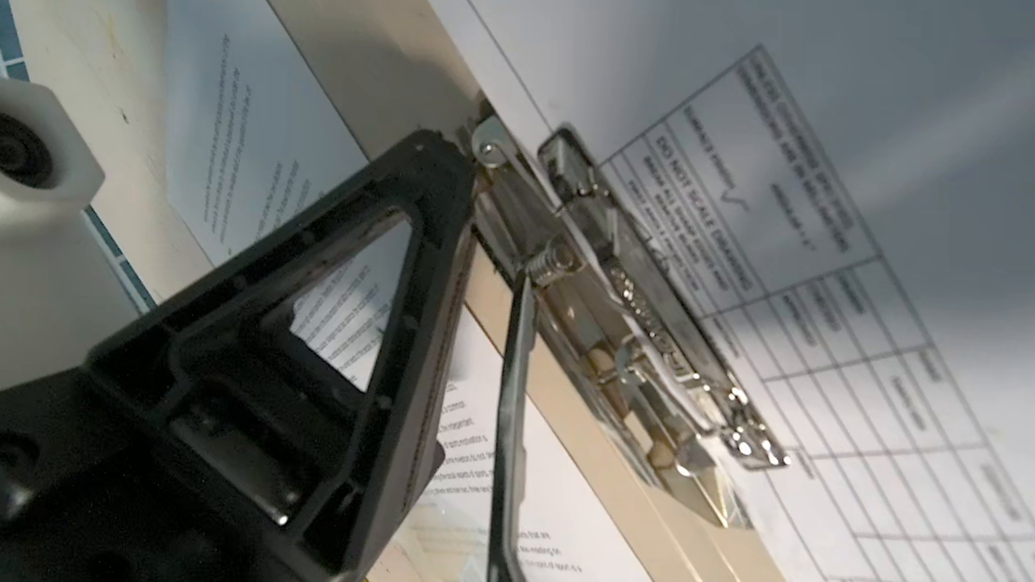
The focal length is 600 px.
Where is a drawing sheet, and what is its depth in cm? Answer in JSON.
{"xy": [934, 4], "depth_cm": 6.7}
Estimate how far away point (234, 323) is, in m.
0.116
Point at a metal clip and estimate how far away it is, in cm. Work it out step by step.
Location: (660, 388)
Edges: (485, 117), (746, 523)
Size in the image = sqrt((746 - 485)^2 + (523 - 117)^2) = 483 px
Real size: about 9.7 cm
Distance = focal length * real size / size in the image = 600 * 9.7 / 483 = 12.0 cm
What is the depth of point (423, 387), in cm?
11.4
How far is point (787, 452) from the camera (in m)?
0.111
